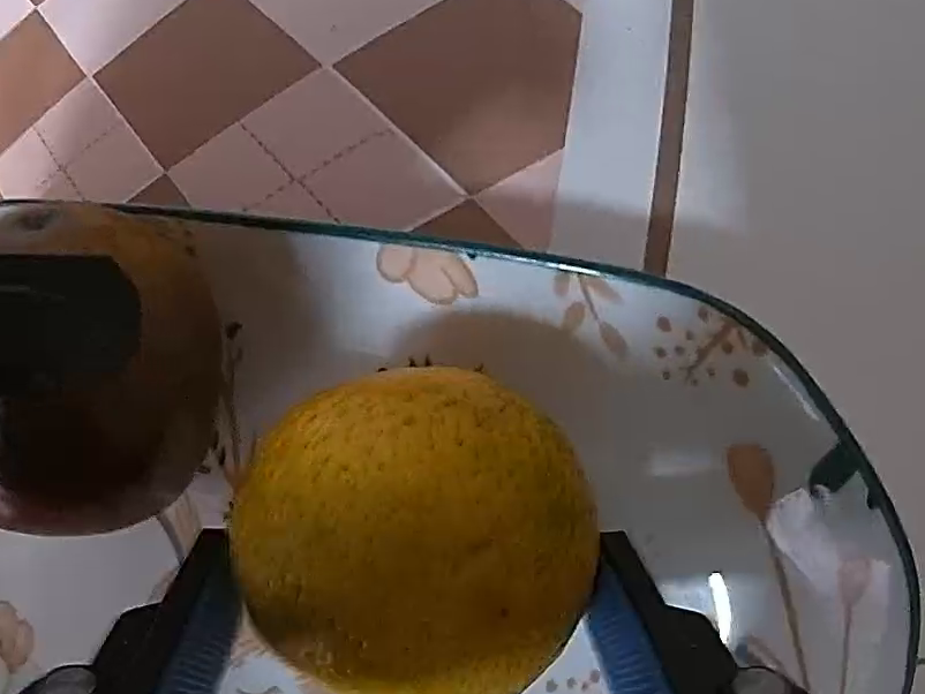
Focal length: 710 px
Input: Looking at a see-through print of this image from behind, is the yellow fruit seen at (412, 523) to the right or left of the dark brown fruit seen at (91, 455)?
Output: Left.
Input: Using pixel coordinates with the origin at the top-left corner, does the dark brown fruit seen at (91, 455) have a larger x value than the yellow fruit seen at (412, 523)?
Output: No.
